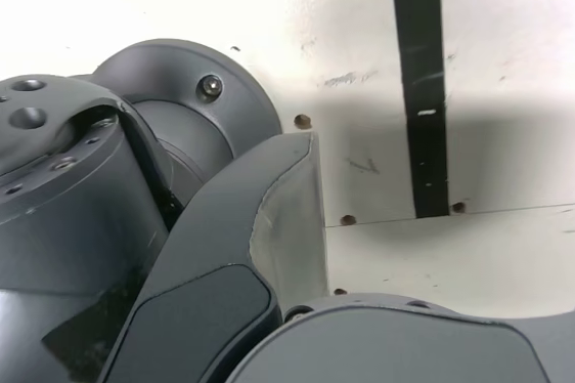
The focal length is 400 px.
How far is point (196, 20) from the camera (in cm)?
18.3
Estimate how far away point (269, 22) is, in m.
0.181
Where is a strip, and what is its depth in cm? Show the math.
Position in the image: (419, 60)
Endpoints: (401, 73), (444, 71)
Apparent size = √((444 - 401)² + (73 - 71)²) = 43 px
Real size ≈ 2.0 cm
Depth = focal length · real size / apparent size = 400 · 2.0 / 43 = 18.6 cm
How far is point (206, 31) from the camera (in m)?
0.185
